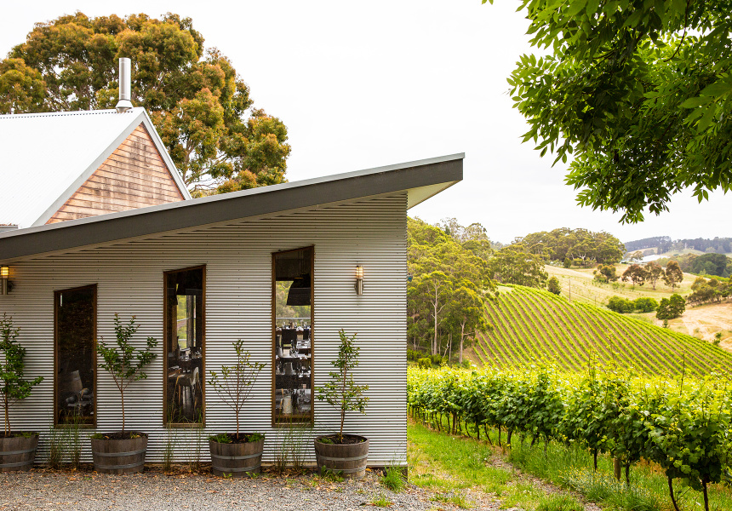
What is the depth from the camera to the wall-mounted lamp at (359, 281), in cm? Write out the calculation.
Edges: (360, 264), (358, 295)
Actual size parallel to the image plane ~ 35.7 cm
Apparent size = sqrt((360 - 358)**2 + (295 - 264)**2) = 31 px
Focal length ~ 500 px
Depth = focal length * actual size / apparent size = 500 * 35.7 / 31 = 575.8 cm
